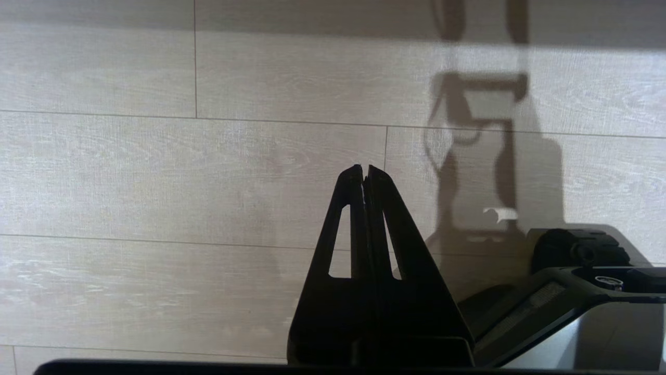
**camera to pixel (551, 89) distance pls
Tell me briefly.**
48.9 centimetres or so.

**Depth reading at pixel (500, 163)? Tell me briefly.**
It's roughly 50.9 centimetres from the lens.

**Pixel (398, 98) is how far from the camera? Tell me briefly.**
Around 49.6 centimetres.

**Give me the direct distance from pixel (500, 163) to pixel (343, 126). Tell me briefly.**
I'd say 24.4 centimetres.

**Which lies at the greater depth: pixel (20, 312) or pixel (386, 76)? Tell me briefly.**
Looks like pixel (20, 312).

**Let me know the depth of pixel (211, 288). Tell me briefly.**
It's 55.2 centimetres away.

